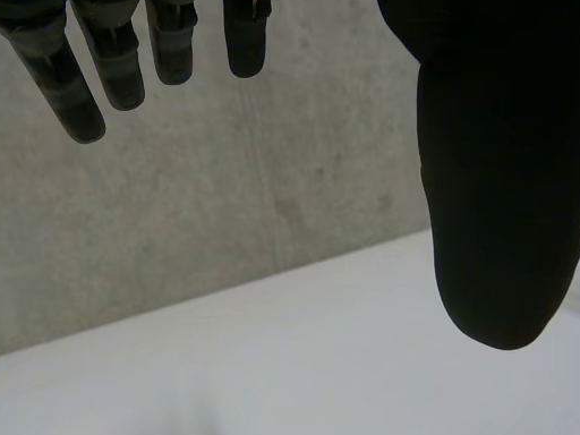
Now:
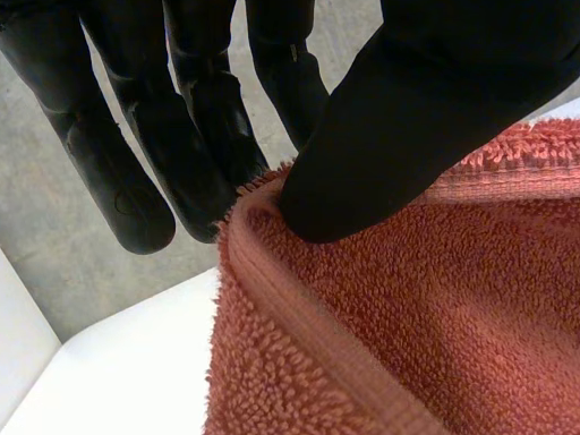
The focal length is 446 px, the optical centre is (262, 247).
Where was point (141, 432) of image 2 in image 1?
out of view
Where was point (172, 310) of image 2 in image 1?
[50, 370]
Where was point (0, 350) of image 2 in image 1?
out of view
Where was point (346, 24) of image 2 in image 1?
[262, 128]
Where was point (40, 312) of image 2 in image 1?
out of view
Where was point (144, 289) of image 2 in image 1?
[25, 338]
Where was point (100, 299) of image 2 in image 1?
out of view
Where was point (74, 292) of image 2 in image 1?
out of view
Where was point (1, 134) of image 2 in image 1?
out of view
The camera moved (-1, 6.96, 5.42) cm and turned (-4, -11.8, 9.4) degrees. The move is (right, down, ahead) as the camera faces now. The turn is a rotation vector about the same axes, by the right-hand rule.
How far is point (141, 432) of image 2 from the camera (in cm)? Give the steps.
In image 1: out of view, so can't triangulate
Depth ≈ 33.9 cm
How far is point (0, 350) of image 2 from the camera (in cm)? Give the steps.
In image 1: out of view, so can't triangulate
Depth ≈ 53.3 cm
